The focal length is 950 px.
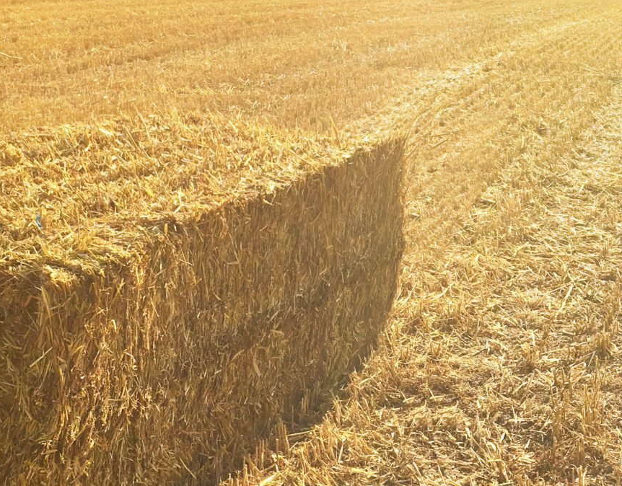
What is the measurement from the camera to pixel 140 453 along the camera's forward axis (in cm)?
434

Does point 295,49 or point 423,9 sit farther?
point 423,9

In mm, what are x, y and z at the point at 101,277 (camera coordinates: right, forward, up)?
(-839, 3755, -136)

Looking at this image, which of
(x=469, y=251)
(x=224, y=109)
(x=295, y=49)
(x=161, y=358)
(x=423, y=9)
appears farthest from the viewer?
(x=423, y=9)

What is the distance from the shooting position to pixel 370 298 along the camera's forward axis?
6452 millimetres

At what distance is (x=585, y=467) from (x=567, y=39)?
2027 cm

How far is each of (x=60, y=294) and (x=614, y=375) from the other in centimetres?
375

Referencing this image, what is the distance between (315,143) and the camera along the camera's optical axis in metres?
6.23

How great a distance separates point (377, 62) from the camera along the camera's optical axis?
1871 centimetres

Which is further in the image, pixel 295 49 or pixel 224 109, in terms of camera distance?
pixel 295 49

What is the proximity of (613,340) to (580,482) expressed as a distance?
1.96 meters

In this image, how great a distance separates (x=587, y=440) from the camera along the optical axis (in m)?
5.23

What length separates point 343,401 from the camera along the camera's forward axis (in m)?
5.59

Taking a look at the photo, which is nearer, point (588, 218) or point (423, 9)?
point (588, 218)

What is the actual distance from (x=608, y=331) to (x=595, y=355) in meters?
0.37

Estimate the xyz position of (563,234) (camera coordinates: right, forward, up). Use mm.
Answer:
(2233, 8778, 97)

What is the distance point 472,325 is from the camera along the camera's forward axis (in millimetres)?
6649

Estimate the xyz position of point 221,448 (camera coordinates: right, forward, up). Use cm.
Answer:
(-46, 486, -102)

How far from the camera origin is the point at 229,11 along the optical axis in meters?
27.9

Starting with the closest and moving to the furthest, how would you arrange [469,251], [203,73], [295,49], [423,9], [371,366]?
[371,366]
[469,251]
[203,73]
[295,49]
[423,9]

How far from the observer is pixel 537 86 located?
16.5 m

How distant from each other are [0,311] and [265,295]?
188 cm

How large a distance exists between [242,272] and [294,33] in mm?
18571
